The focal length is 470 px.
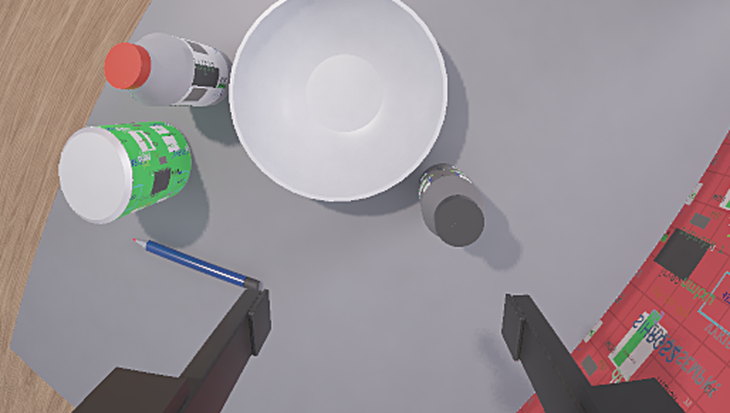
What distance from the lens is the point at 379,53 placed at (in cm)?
37.1

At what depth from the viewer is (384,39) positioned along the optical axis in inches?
14.18

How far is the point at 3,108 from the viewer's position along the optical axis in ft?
4.16

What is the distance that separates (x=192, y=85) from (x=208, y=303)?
0.22 metres

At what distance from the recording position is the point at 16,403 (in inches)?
61.07

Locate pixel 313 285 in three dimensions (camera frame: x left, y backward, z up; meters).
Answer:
(0.048, -0.426, -0.074)

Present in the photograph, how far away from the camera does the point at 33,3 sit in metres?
1.19

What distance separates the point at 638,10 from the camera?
348mm

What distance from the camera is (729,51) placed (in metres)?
0.34

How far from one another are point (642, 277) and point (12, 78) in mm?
1847

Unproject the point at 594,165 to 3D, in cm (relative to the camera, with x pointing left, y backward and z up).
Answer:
(-20.5, -38.2, 3.5)

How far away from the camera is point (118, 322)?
0.46m
